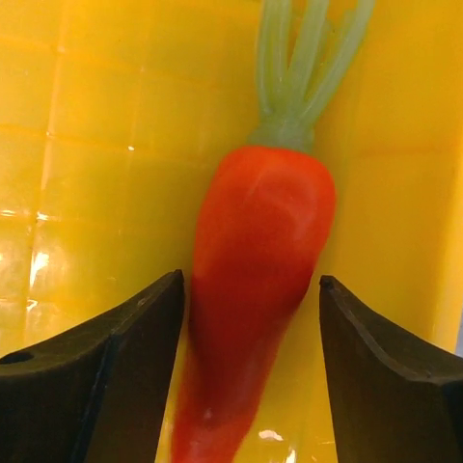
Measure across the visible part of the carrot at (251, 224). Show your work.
Real span ≈ 4.1 cm
Endpoints: (201, 210), (323, 246)
Span in the image = √((323 - 201)² + (246 - 210)²) = 127 px
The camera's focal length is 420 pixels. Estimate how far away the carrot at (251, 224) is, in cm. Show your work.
Depth = focal length × real span / span in the image = 420 × 4.1 / 127 = 13.6 cm
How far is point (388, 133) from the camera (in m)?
0.140
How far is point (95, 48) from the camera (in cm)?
13.6
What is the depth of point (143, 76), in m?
0.142
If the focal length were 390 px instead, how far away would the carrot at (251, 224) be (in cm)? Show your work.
Depth = focal length × real span / span in the image = 390 × 4.1 / 127 = 12.6 cm
